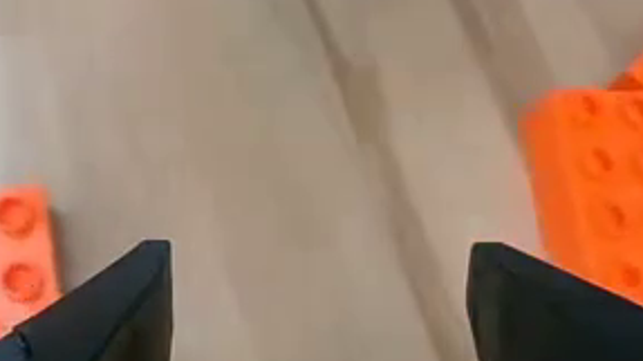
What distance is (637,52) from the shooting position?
9.84 inches

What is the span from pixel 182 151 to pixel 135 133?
1.4cm

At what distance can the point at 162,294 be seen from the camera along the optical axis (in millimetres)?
95

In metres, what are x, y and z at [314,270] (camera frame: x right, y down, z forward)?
(-0.002, 0.024, 0.198)

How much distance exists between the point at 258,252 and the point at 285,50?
0.210 ft

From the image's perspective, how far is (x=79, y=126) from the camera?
0.198 metres

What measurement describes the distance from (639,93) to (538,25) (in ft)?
0.140

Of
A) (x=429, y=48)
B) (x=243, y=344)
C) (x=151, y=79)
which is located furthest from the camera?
(x=429, y=48)

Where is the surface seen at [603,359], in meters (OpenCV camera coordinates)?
(0.027, 0.018, 0.074)

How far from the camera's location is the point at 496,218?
0.216 metres

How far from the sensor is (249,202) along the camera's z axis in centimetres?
20.1

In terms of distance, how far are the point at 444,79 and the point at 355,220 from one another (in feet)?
0.186

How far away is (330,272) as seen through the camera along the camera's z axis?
0.652 feet

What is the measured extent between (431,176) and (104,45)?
0.339 ft

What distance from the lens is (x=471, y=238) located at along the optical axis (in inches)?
8.34

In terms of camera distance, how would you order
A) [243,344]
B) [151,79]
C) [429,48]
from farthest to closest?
1. [429,48]
2. [151,79]
3. [243,344]

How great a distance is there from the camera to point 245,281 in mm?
193

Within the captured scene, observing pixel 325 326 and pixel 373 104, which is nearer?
pixel 325 326

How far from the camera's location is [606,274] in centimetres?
19.4

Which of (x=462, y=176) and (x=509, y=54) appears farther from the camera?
(x=509, y=54)

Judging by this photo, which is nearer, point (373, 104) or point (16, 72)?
point (16, 72)

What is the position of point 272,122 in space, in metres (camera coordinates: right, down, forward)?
(-0.015, -0.017, 0.211)
